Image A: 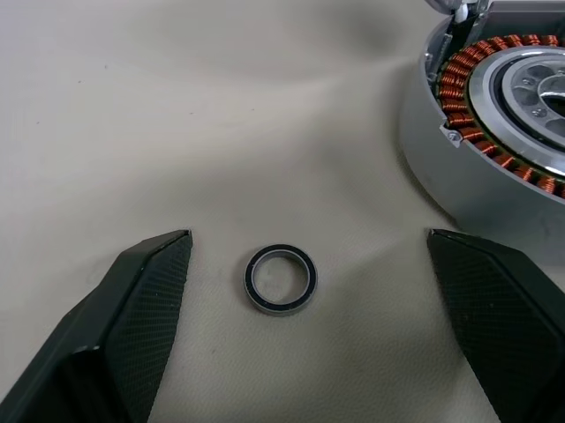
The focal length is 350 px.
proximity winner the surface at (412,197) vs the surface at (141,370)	The surface at (141,370)
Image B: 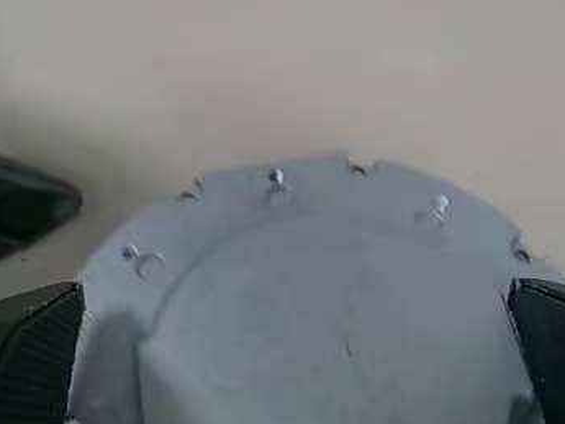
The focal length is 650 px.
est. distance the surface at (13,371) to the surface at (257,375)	3.6 centimetres
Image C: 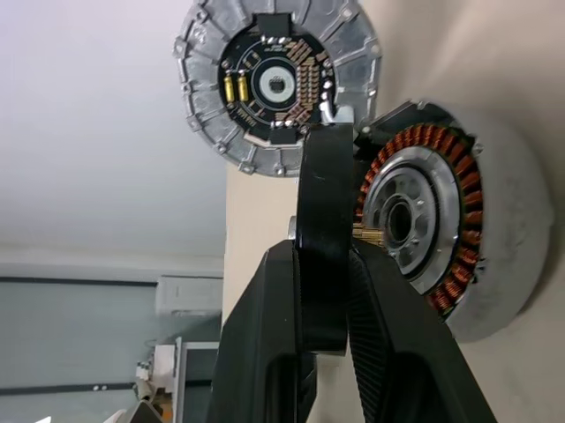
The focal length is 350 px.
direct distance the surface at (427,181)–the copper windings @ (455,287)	3.8 centimetres
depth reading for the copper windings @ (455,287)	10.5 centimetres
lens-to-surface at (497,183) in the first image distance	8.5 centimetres
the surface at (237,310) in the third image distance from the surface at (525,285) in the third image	8.9 centimetres
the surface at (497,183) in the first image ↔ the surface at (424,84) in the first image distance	3.5 centimetres
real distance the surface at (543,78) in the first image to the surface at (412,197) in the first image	5.3 centimetres
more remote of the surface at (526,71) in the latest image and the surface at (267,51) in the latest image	The surface at (267,51) in the latest image
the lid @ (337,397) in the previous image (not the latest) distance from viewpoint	9.1 centimetres
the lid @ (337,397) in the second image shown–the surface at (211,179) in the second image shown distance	4.4 centimetres
